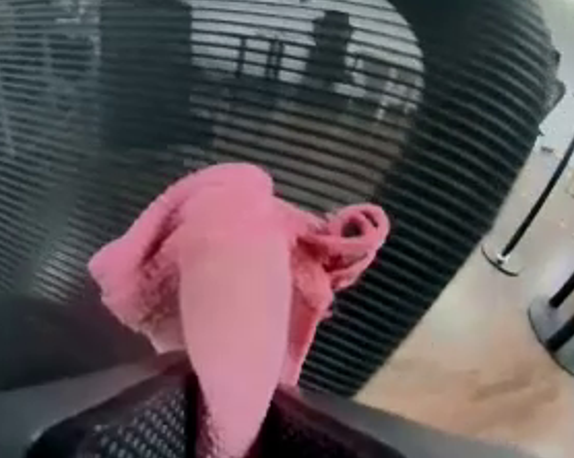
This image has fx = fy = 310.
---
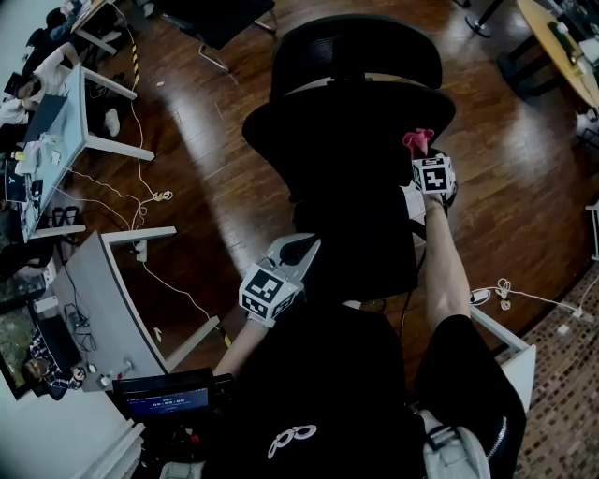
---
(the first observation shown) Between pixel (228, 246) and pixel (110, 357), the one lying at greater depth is pixel (110, 357).
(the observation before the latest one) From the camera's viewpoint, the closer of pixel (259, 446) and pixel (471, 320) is pixel (259, 446).
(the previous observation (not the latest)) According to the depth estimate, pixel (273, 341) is 2.6 inches from the camera.
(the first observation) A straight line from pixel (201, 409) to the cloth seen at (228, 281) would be 1.4 inches long.
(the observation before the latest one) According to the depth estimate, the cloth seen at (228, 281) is 2.5 inches from the camera.
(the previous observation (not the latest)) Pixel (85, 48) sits 3.6 inches from the camera.
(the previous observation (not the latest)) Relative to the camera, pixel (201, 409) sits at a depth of 2.7 inches.
